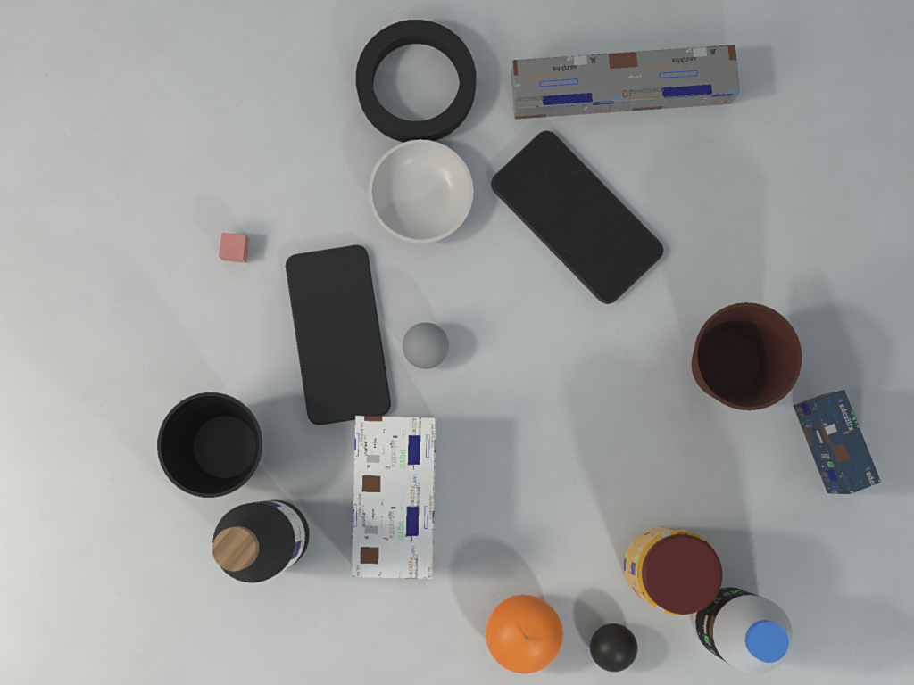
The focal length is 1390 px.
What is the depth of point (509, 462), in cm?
119.5
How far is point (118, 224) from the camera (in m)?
1.212
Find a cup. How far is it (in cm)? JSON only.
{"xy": [747, 357], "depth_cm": 120.2}
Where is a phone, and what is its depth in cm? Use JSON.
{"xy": [337, 334], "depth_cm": 119.6}
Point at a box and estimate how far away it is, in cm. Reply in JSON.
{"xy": [836, 443], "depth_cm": 113.2}
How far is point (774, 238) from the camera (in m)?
1.217
